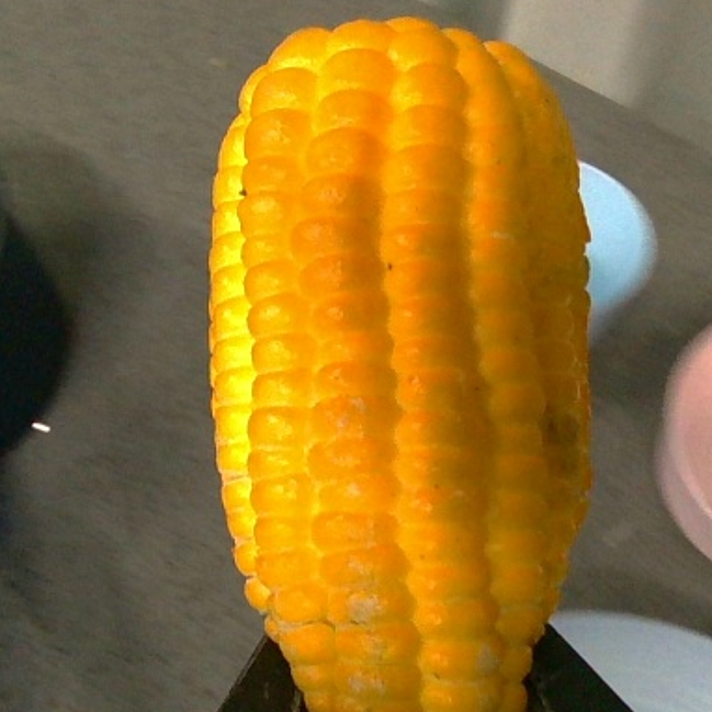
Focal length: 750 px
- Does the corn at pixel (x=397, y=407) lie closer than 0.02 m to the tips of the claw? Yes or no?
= no
